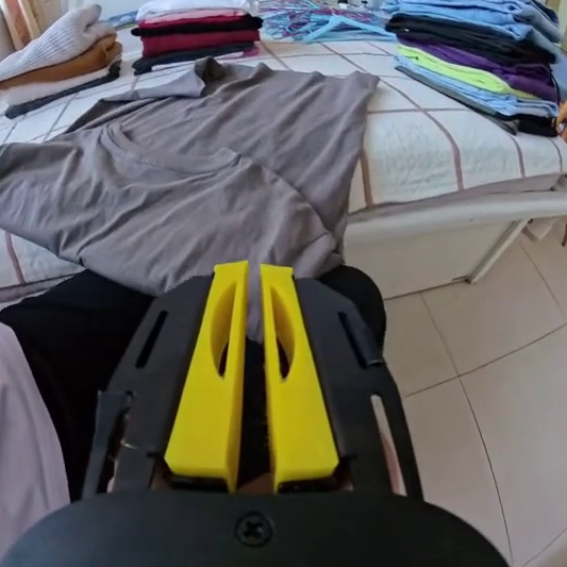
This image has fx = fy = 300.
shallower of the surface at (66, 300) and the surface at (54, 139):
the surface at (66, 300)
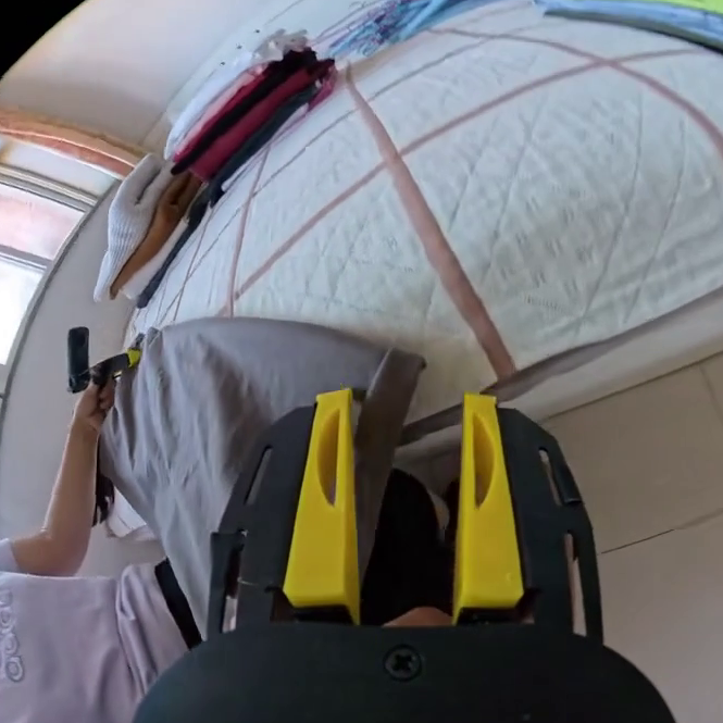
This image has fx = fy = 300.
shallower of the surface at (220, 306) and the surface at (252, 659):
the surface at (252, 659)
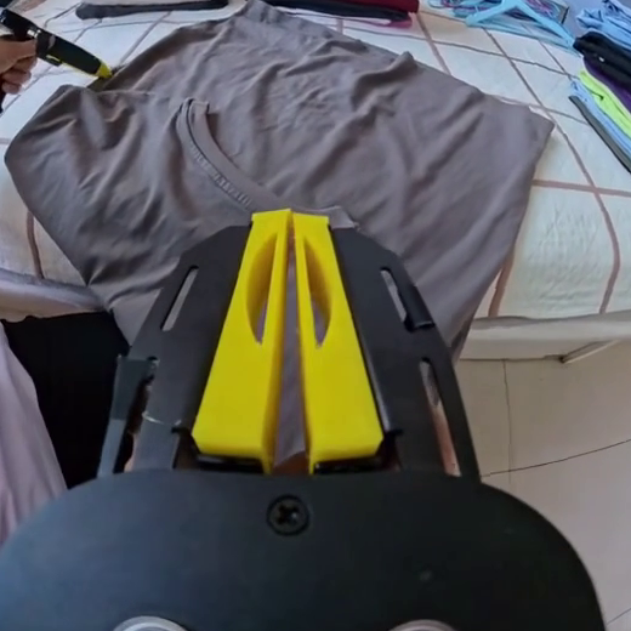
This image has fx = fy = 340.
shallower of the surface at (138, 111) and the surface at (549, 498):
the surface at (138, 111)
